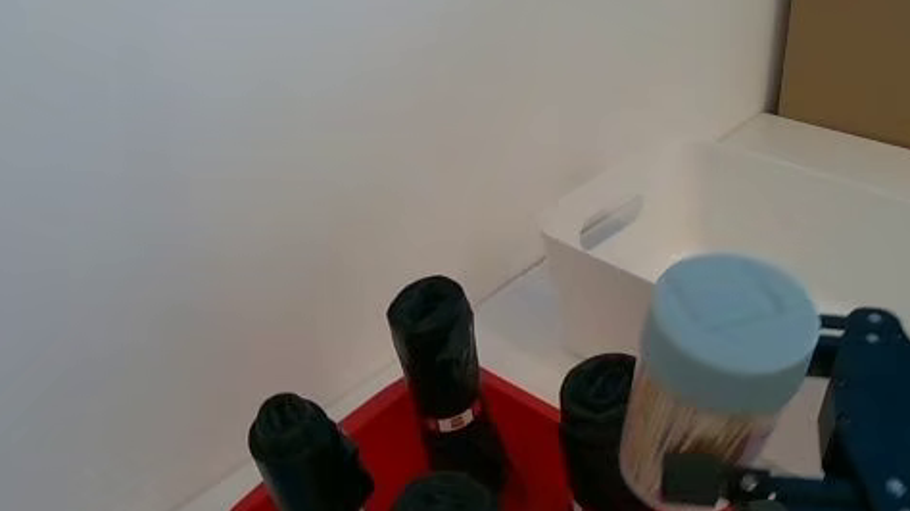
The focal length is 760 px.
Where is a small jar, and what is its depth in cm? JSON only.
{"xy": [732, 327], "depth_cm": 21.6}
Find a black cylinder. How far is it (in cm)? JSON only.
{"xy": [317, 483], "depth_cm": 35.2}
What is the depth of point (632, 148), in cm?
78.9
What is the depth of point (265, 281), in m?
0.504
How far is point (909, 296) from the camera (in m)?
0.579
